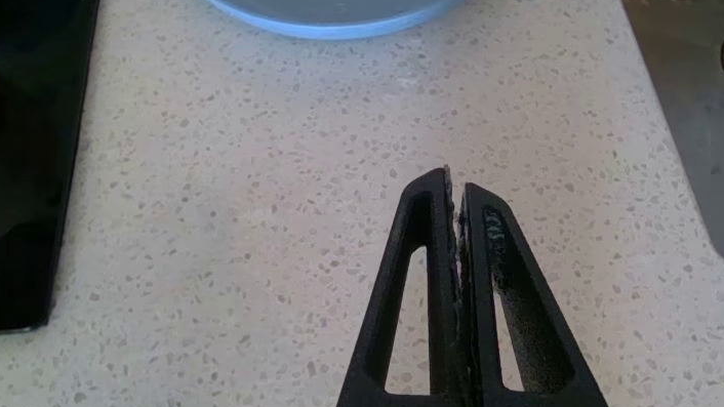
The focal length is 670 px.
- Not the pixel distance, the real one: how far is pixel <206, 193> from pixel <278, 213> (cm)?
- It's about 3.7cm.
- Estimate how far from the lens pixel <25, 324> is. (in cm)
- Its depth is about 28.8cm.
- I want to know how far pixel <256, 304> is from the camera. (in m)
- Its depth is about 0.290m.
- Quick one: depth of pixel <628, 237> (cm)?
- I'd say 29.7cm.
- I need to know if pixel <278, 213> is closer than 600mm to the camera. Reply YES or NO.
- YES.
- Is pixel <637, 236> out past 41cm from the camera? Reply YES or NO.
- NO.
